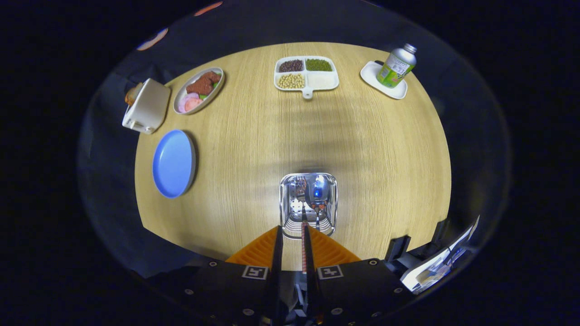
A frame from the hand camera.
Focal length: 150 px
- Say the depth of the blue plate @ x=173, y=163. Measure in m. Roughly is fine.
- That's 0.31 m.
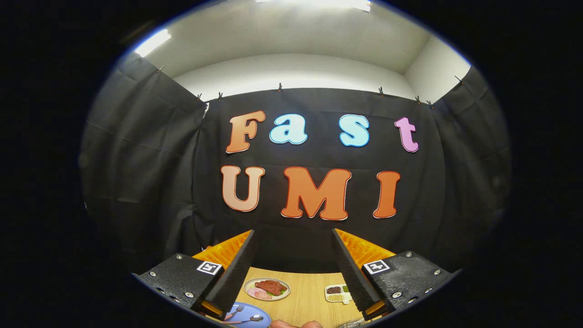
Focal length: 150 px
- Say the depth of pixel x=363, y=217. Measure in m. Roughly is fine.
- That's 0.67 m.
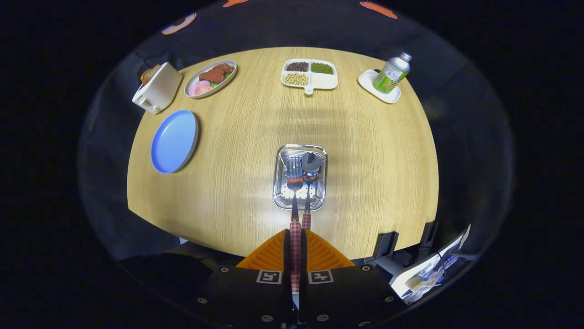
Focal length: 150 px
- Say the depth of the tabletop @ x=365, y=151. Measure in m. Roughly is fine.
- That's 0.30 m.
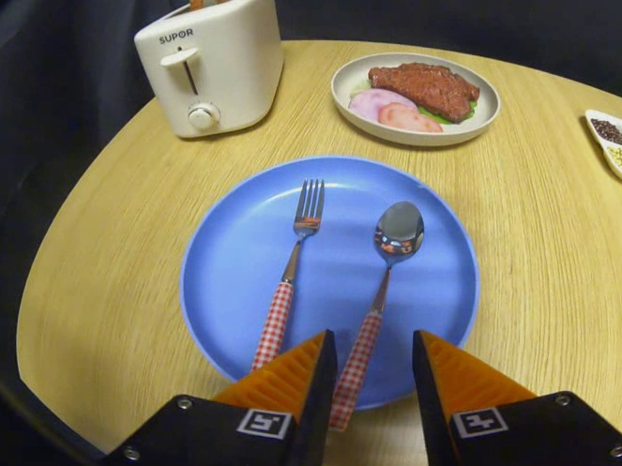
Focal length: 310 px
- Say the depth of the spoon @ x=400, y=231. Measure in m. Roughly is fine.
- That's 0.21 m.
